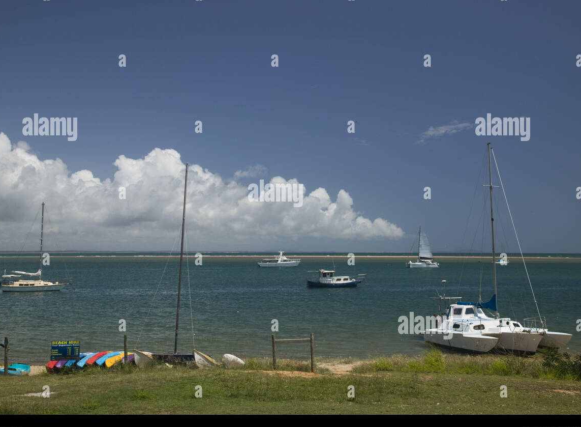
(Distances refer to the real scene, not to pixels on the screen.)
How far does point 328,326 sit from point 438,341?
10.7 meters

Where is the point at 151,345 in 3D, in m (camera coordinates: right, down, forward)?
(-9.46, 8.98, 28.77)

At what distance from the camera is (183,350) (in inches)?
1062

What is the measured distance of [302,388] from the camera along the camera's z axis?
43.8 ft

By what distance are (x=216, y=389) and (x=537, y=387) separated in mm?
10441

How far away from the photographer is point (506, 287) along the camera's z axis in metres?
75.7

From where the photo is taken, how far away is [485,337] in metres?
26.6

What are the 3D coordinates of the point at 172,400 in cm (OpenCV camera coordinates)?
(-324, 513, 1165)

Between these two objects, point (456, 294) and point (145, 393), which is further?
point (456, 294)

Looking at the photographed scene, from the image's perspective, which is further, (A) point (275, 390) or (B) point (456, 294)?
(B) point (456, 294)

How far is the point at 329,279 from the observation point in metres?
77.2

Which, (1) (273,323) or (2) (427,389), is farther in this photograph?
(1) (273,323)

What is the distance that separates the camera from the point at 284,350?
26.2 m

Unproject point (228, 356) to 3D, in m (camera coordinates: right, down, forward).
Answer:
(-2.71, 6.28, 18.73)

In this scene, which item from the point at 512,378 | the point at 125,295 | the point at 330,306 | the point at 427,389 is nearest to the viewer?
the point at 427,389

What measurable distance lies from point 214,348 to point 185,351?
6.11 feet

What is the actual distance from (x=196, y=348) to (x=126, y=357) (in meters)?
9.08

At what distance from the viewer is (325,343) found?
97.6 feet

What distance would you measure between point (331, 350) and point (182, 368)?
11.8 m

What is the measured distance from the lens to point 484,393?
13.2m

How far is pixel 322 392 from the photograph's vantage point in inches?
500

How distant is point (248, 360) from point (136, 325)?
70.8 feet

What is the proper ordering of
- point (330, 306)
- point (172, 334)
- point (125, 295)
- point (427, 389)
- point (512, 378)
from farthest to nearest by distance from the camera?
point (125, 295)
point (330, 306)
point (172, 334)
point (512, 378)
point (427, 389)
